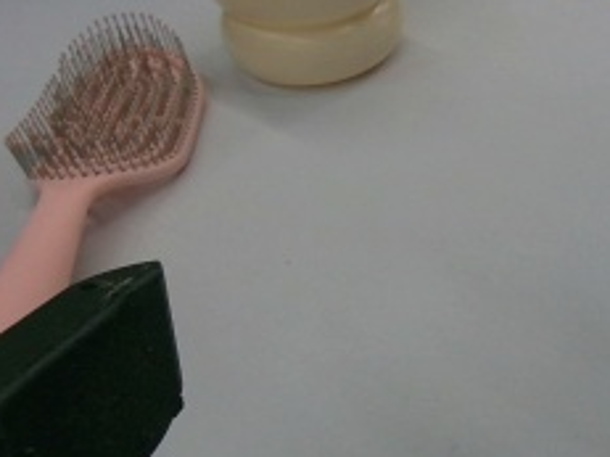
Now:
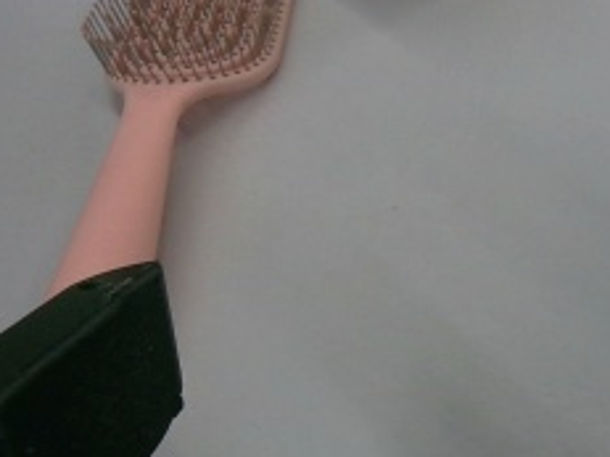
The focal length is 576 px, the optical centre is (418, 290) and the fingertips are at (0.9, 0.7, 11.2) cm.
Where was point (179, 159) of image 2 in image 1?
[89, 242]
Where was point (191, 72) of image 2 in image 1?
[104, 168]
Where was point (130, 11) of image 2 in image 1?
[52, 127]
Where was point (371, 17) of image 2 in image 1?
[270, 121]
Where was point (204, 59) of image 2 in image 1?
[117, 158]
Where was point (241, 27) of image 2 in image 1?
[153, 135]
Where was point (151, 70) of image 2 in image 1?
[68, 170]
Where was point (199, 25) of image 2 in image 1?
[115, 132]
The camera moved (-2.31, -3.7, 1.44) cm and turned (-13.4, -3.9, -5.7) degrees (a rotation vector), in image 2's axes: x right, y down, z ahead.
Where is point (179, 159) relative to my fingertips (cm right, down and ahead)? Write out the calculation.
Same point in image 1: (89, 242)
Lens distortion: small
Without the rotation = (89, 242) rotated by (13.4, 3.9, 5.7) degrees = (136, 74)
Parallax in y = 74 - 159 = -85 px
Pixels from centre = 74 - 290 = -216 px
Depth = (focal length * move down - pixels from centre * move ahead) / parallax = (576 * (-3.7) - (-216) * 1.44) / (-85) = (-2131.2 - (-311.04)) / (-85) = -1820.16 / (-85) = 21.4 cm
Right of the camera = (x - centre x) * depth / focal length = (179 - 418) * 21.4 / 576 = -8.9 cm
Down from the camera = (y - centre y) * depth / focal length = (159 - 290) * 21.4 / 576 = -4.9 cm
Offset = (right, down, depth) - fingertips = (-8.9, -4.9, 21.4) - (0.9, 0.7, 11.2) = (-9.8, -5.6, 10.2) cm
Between the fingers? no
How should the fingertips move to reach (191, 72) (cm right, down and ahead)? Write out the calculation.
Same point in image 1: (104, 168)
Lens distortion: small
Without the rotation = (104, 168) rotated by (13.4, 3.9, 5.7) degrees = (150, -7)
Parallax in y = -7 - 72 = -79 px
Pixels from centre = -7 - 290 = -297 px
Depth = (focal length * move down - pixels from centre * move ahead) / parallax = (576 * (-3.7) - (-297) * 1.44) / (-79) = (-2131.2 - (-427.68)) / (-79) = -1703.52 / (-79) = 21.6 cm
Right of the camera = (x - centre x) * depth / focal length = (191 - 418) * 21.6 / 576 = -8.5 cm
Down from the camera = (y - centre y) * depth / focal length = (72 - 290) * 21.6 / 576 = -8.2 cm
Offset = (right, down, depth) - fingertips = (-8.5, -8.2, 21.6) - (0.9, 0.7, 11.2) = (-9.4, -8.9, 10.4) cm
Between the fingers? no
